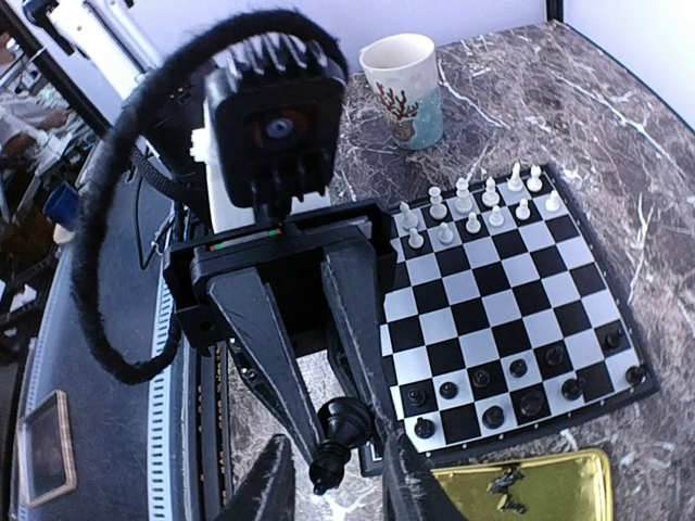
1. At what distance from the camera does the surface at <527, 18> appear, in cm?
62.0 cm
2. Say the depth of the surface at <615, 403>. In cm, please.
24.2 cm
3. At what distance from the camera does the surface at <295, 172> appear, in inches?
4.4 in
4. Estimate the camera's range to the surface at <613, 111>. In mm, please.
410 mm
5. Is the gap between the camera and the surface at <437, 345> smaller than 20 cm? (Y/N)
N
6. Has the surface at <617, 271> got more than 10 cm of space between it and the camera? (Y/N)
Y
